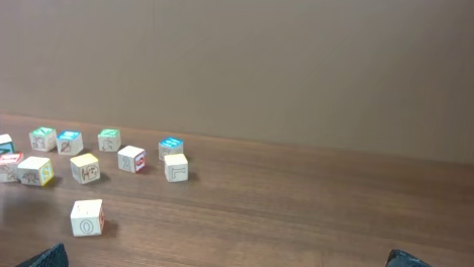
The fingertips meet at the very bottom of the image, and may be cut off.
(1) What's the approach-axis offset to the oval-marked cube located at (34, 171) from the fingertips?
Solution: 317 mm
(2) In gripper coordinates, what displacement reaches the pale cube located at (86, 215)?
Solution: 155 mm to the left, 149 mm down, 221 mm forward
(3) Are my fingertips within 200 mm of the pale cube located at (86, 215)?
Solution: Nope
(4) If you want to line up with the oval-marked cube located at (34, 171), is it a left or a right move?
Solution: Left
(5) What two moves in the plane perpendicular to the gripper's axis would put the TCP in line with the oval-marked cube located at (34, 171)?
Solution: 265 mm to the left, 147 mm down
